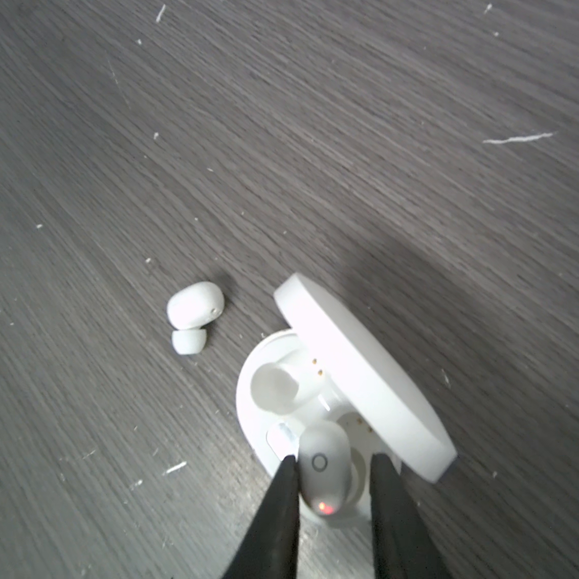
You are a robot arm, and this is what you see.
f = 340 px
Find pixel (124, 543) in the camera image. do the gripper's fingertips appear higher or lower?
higher
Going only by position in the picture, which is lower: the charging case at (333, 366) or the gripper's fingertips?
the gripper's fingertips
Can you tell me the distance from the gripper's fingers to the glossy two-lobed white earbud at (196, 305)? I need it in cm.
7.5
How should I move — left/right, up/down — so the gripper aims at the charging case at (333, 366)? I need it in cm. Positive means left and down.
0.0, -3.8
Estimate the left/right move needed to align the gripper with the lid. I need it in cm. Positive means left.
-0.9
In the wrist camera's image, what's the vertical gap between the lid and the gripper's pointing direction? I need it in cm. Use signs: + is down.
-3.7
